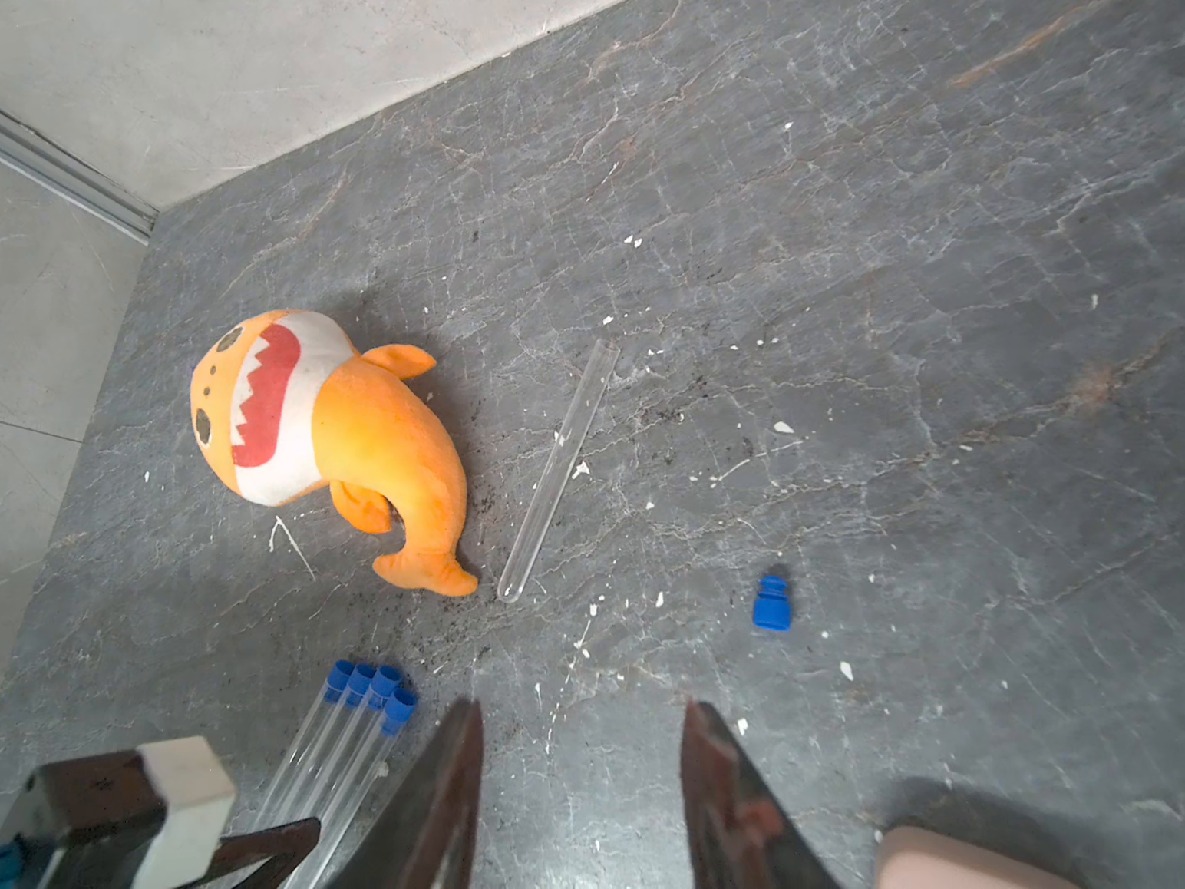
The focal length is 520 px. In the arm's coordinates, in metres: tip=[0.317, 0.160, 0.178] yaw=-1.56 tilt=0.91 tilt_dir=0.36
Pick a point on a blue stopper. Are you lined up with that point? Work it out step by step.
Blue stopper: pixel (774, 609)
Going straight down, the gripper lands at: (733, 679)
Error right in the image ~ 0.022 m
Error up in the image ~ 0.028 m
Image right, in the arm's axes = (cos(yaw), sin(yaw)) = (cos(-1.56), sin(-1.56)) = (0.011, -1.000)
Image up, in the arm's axes = (-sin(yaw), cos(yaw)) = (1.000, 0.011)
Move = error right * image right + error up * image up = 0.022 * (0.011, -1.000) + 0.028 * (1.000, 0.011) = (0.028, -0.022) m
New position = tip + move = (0.317, 0.160) + (0.028, -0.022) = (0.345, 0.138) m
Distance to move = sqrt(0.028**2 + (-0.022)**2) = 0.036 m
Lined up (within 0.02 m)? 0.036 >= 0.02, so no
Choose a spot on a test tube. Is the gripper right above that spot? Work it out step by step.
Test tube: pixel (605, 353)
Going straight down, the gripper lands at: (733, 679)
Error right in the image ~ -0.059 m
Error up in the image ~ 0.168 m
Image right, in the arm's axes = (cos(yaw), sin(yaw)) = (cos(-1.56), sin(-1.56)) = (0.011, -1.000)
Image up, in the arm's axes = (-sin(yaw), cos(yaw)) = (1.000, 0.011)
Move = error right * image right + error up * image up = -0.059 * (0.011, -1.000) + 0.168 * (1.000, 0.011) = (0.167, 0.061) m
New position = tip + move = (0.317, 0.160) + (0.167, 0.061) = (0.484, 0.221) m
Distance to move = sqrt(0.167**2 + 0.061**2) = 0.178 m
Lined up (within 0.02 m)? 0.178 >= 0.02, so no
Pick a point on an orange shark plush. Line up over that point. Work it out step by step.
Orange shark plush: pixel (308, 417)
Going straight down, the gripper lands at: (733, 679)
Error right in the image ~ -0.216 m
Error up in the image ~ 0.126 m
Image right, in the arm's axes = (cos(yaw), sin(yaw)) = (cos(-1.56), sin(-1.56)) = (0.011, -1.000)
Image up, in the arm's axes = (-sin(yaw), cos(yaw)) = (1.000, 0.011)
Move = error right * image right + error up * image up = -0.216 * (0.011, -1.000) + 0.126 * (1.000, 0.011) = (0.124, 0.217) m
New position = tip + move = (0.317, 0.160) + (0.124, 0.217) = (0.441, 0.377) m
Distance to move = sqrt(0.124**2 + 0.217**2) = 0.250 m
Lined up already (within 0.02 m)? 0.250 >= 0.02, so no
